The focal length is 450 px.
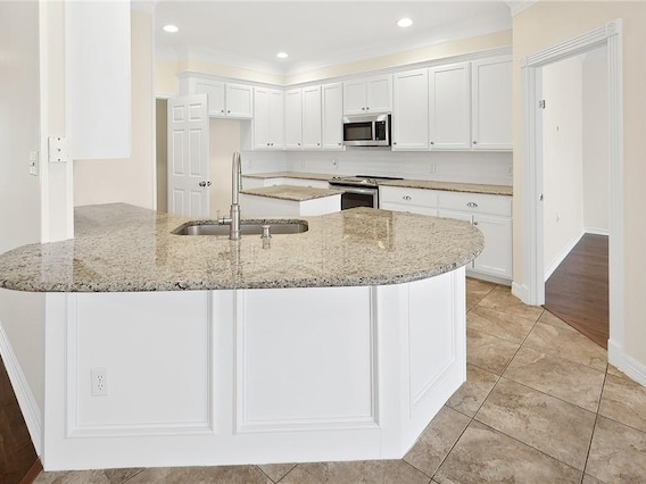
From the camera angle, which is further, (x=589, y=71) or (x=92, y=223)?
(x=589, y=71)

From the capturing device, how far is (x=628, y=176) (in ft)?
8.61

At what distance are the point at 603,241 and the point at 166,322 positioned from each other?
259 inches

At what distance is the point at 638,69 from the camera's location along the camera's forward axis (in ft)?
8.27

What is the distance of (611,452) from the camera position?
77.7 inches

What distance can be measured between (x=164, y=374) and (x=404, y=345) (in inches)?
38.4

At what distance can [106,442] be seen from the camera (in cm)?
181

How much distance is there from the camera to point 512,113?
168 inches

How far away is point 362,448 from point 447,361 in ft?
2.33

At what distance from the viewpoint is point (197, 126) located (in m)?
5.20

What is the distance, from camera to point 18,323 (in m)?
2.47

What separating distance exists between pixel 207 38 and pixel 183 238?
4.05 meters

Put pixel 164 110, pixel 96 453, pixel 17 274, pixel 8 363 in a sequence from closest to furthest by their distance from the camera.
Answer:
pixel 17 274, pixel 96 453, pixel 8 363, pixel 164 110

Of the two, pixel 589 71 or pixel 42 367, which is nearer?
pixel 42 367

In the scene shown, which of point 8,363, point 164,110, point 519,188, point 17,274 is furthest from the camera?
point 164,110

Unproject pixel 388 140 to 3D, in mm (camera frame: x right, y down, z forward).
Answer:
(795, -1241, 5556)

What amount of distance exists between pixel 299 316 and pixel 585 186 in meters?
6.63

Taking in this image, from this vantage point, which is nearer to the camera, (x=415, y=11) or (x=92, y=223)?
(x=92, y=223)

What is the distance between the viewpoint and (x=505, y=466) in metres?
1.88

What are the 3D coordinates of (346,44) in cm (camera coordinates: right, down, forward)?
(29, -248, 572)

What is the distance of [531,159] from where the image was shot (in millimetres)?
3756

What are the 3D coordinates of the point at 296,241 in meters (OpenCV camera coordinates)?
(-0.12, 0.00, 2.05)

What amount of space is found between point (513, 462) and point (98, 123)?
233 centimetres
